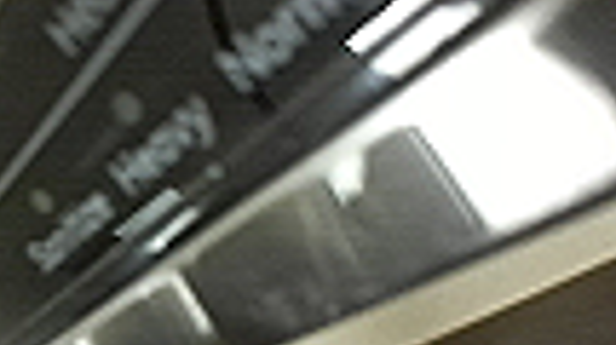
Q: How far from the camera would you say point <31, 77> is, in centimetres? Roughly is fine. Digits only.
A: 8
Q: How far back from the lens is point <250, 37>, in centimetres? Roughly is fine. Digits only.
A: 6
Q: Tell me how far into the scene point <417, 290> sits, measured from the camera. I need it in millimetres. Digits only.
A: 77
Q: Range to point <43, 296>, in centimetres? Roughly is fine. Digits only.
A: 10
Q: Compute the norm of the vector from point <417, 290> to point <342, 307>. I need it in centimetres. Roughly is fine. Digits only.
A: 1
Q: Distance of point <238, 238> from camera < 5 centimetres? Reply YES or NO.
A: NO.
